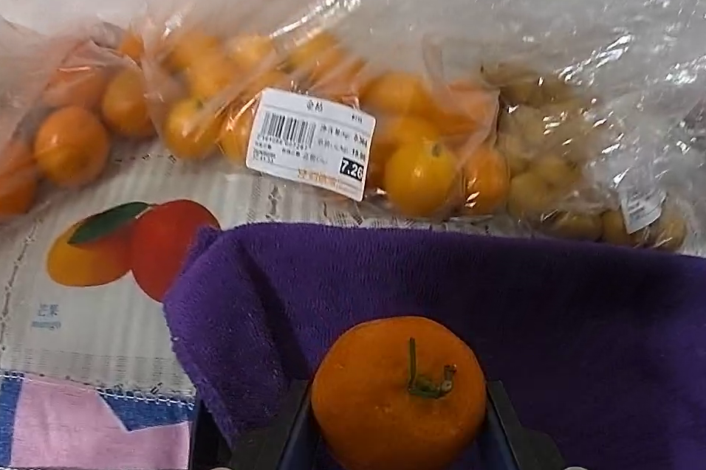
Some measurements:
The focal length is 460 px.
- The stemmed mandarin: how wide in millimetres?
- 41 mm
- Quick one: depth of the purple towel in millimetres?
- 173 mm
